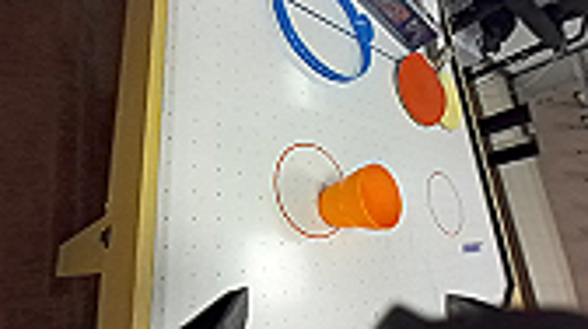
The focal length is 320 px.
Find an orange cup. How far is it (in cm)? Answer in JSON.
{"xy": [358, 201], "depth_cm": 34.6}
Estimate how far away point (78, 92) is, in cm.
95.9
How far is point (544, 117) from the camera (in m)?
1.792
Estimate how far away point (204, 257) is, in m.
0.301
